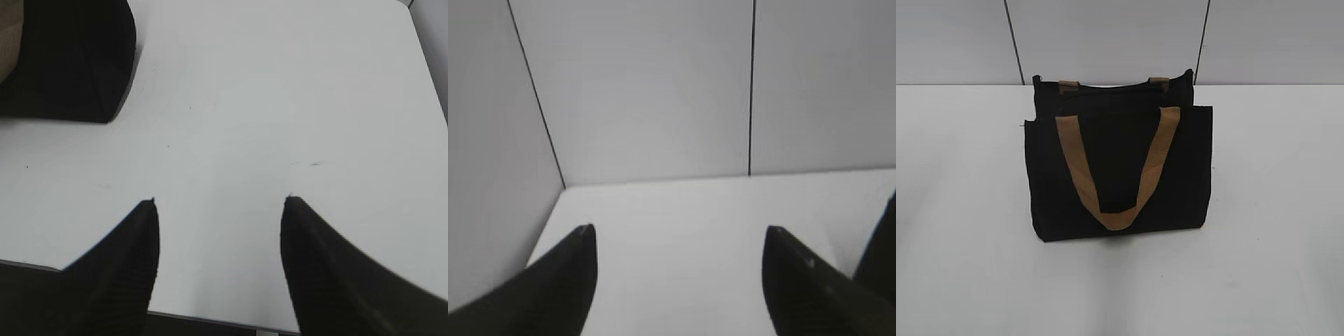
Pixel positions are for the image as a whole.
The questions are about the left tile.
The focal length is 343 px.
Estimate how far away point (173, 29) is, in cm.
50.1
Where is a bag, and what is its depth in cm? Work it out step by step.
Pixel: (71, 63)
Edge pixels: (18, 55), (133, 63)
Size in pixels = sqrt((133 - 18)**2 + (63 - 55)**2) = 115 px
Real size ~ 12.6 cm
Depth = focal length * real size / size in pixels = 343 * 12.6 / 115 = 37.6 cm
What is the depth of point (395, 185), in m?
0.38
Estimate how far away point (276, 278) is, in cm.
31.7
